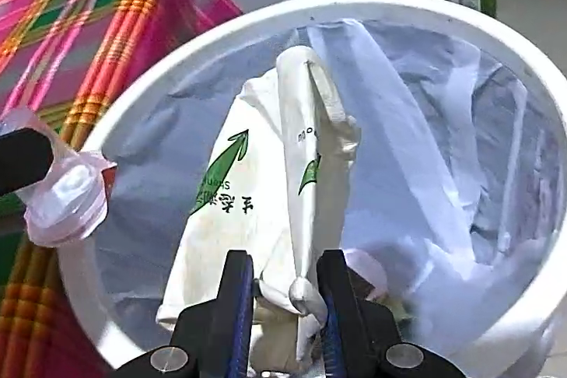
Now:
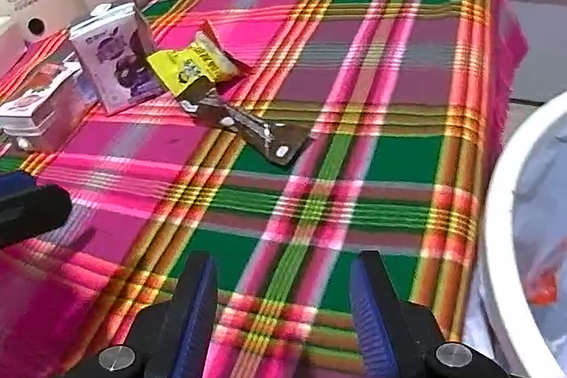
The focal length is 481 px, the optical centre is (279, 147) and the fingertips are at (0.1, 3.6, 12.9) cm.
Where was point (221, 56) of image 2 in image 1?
out of view
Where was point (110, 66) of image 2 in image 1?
out of view
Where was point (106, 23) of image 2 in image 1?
out of view
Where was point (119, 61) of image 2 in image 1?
out of view
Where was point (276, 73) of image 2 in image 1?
out of view
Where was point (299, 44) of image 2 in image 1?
out of view
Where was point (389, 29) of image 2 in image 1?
[59, 42]
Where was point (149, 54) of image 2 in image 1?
out of view
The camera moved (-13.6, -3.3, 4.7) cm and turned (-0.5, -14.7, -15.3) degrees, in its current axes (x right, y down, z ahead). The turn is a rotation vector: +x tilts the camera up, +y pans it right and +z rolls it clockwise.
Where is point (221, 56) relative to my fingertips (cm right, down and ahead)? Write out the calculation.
In image 1: out of view, so can't triangulate
Depth by eye: about 32.1 cm
Right of the camera = (x - centre x) * depth / focal length = (221 - 279) * 32.1 / 481 = -3.9 cm
Down from the camera = (y - centre y) * depth / focal length = (56 - 147) * 32.1 / 481 = -6.1 cm
Offset = (right, down, depth) - fingertips = (-3.9, -6.1, 32.1) - (0.1, 3.6, 12.9) = (-4.0, -9.7, 19.2) cm
Would closing now pinch that exact spot? no
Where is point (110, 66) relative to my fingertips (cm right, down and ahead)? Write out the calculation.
In image 1: out of view, so can't triangulate
Depth by eye: about 31.8 cm
Right of the camera: about -11.8 cm
Down from the camera: about -5.7 cm
Offset = (right, down, depth) - fingertips = (-11.8, -5.7, 31.8) - (0.1, 3.6, 12.9) = (-11.9, -9.3, 18.9) cm
Would closing now pinch that exact spot? no
